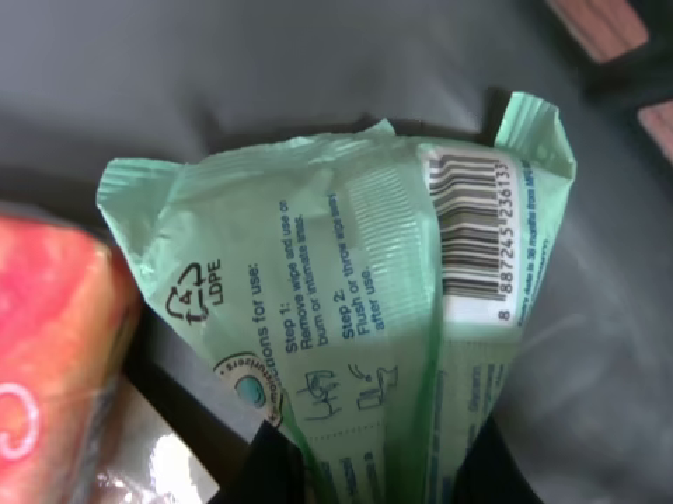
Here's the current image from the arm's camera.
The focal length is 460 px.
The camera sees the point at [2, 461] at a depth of 79 mm.
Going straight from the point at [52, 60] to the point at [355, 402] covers 92 mm.
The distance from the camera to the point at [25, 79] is 97 mm.
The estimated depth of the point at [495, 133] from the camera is 91 mm.
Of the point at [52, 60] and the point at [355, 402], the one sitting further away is the point at [52, 60].
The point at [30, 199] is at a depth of 102 mm.
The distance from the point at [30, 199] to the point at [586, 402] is 133 mm.
